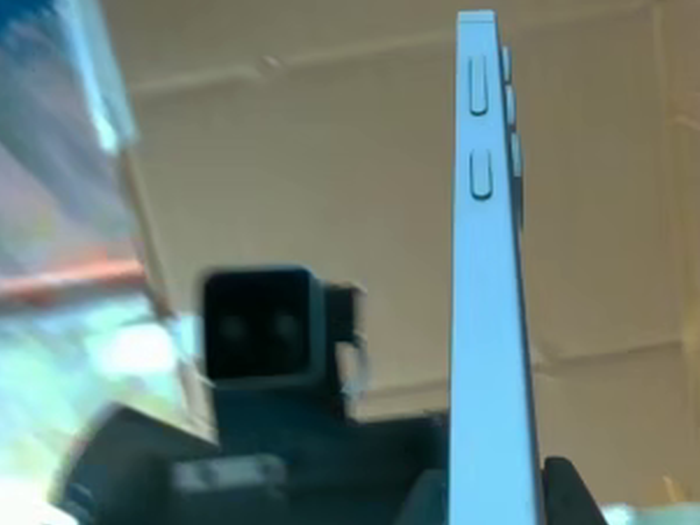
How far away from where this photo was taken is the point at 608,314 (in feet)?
2.741

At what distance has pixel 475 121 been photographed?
0.365 ft

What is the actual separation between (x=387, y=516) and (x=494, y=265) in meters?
0.187

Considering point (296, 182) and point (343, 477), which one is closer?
point (343, 477)

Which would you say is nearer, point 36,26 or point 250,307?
point 250,307

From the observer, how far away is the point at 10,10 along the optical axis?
836 millimetres

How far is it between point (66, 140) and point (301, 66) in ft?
0.887

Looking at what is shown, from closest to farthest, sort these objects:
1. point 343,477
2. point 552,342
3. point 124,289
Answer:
point 343,477 < point 552,342 < point 124,289

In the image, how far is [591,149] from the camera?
0.786 m

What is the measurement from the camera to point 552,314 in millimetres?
845

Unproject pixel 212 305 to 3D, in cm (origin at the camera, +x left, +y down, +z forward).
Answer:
(4.6, 1.5, 27.4)

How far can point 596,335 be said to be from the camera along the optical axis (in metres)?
0.844

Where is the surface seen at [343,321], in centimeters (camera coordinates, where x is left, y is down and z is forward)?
(0.1, 2.2, 28.4)

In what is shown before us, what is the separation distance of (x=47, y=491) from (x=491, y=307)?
1.033m

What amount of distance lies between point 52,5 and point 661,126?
0.649 m

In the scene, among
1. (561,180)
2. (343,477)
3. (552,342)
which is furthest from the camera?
(552,342)

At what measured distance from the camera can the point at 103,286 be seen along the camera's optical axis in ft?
2.995

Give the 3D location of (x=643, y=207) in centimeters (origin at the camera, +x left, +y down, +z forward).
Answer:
(-32.5, -6.0, 79.6)

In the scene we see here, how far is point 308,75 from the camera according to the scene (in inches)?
31.79

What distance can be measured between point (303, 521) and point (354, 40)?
24.45 inches

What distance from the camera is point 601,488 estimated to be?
35.23 inches

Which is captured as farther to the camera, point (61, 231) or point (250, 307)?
point (61, 231)

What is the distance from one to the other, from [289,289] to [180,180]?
2.016 feet
